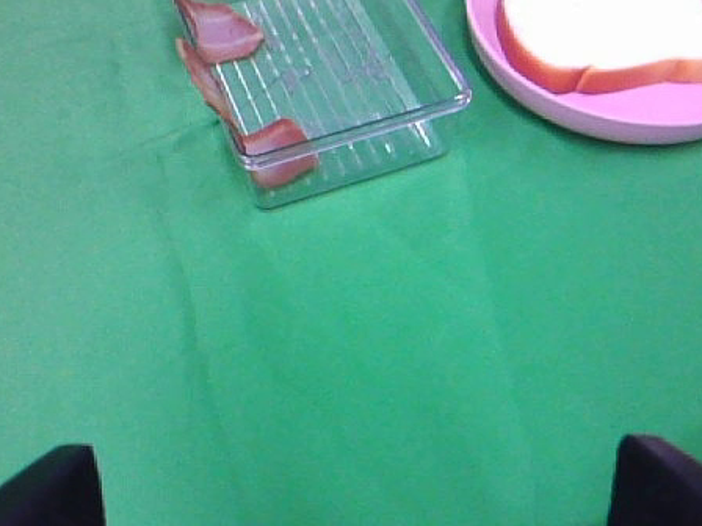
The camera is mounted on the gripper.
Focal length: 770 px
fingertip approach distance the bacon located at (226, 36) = 43.0 cm.
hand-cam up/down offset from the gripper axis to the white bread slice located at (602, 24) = Up: 5.6 cm.
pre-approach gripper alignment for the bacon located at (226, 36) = Left: 7.7 cm and up: 4.8 cm.
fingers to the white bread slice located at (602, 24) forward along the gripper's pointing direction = 40.4 cm.
